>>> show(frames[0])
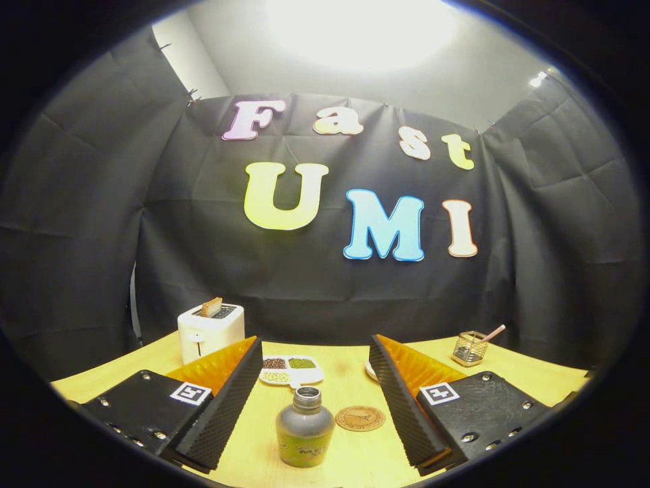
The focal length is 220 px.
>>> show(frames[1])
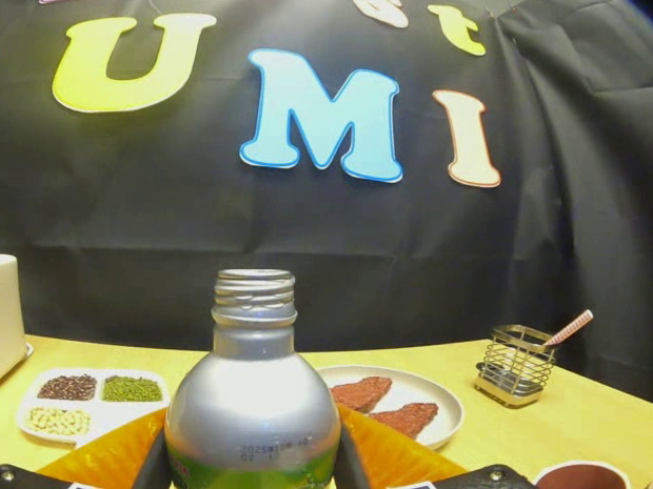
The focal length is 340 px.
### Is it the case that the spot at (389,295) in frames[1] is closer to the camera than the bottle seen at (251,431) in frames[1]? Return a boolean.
false

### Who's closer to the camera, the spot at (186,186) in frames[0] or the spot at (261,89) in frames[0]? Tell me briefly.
The spot at (186,186) in frames[0] sits closer.

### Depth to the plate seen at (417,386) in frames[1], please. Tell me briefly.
Approximately 37.6 centimeters.

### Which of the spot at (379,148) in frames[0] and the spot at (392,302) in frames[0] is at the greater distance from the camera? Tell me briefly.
The spot at (379,148) in frames[0] is further.

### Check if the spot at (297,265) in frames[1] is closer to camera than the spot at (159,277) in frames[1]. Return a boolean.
false

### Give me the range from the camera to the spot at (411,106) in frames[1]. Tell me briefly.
Around 70.1 centimeters.

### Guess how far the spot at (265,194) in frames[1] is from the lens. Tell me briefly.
The spot at (265,194) in frames[1] sits about 56.3 centimeters away.

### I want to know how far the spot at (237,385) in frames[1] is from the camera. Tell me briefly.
It's about 9.4 centimeters away.

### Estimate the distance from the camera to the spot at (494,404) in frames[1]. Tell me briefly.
Maybe 35.3 centimeters.

